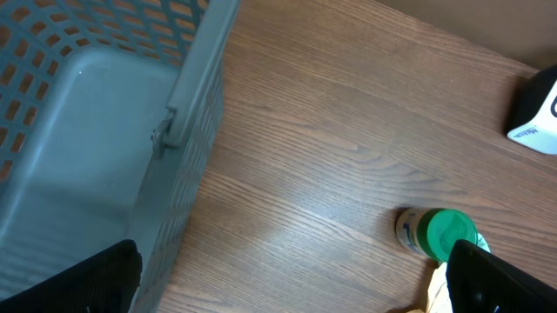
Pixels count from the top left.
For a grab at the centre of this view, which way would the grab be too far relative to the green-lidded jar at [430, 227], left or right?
Left
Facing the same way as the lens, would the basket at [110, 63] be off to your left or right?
Left
